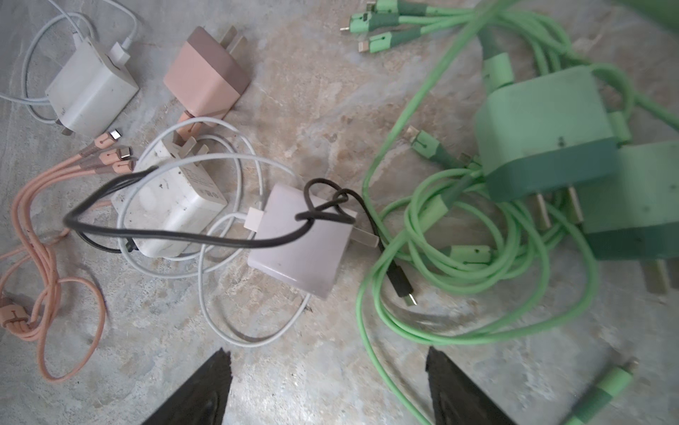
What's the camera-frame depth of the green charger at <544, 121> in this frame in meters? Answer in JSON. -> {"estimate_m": 0.102}
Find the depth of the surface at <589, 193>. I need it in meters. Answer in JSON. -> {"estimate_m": 0.113}
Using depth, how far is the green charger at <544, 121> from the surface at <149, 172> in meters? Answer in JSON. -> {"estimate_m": 0.217}
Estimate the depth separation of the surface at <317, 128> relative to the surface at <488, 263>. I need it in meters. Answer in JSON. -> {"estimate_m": 0.038}
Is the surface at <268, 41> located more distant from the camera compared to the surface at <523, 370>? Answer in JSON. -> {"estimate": true}
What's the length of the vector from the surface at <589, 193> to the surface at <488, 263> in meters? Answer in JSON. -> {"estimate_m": 0.053}
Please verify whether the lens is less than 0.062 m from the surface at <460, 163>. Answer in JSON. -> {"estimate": false}
